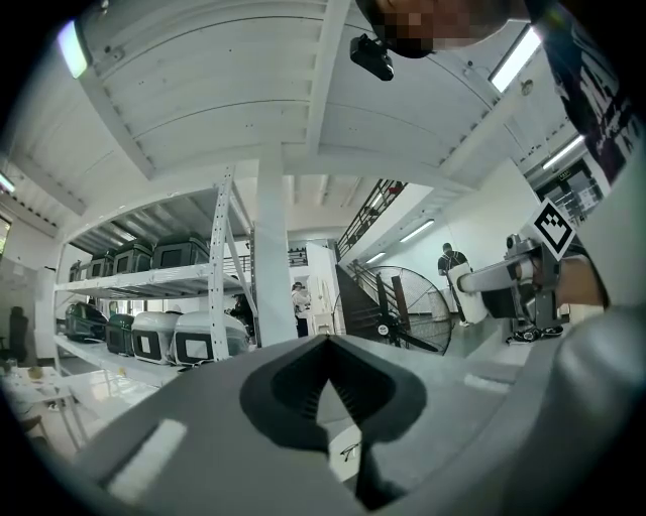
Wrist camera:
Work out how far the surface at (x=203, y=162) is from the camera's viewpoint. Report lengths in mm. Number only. 1120
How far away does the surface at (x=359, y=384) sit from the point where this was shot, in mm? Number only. 65
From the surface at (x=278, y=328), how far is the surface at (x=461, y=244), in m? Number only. 3.708
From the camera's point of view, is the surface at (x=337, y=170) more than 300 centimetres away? No
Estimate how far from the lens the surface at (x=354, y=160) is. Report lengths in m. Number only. 1.478
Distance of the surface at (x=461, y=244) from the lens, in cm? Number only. 257.9
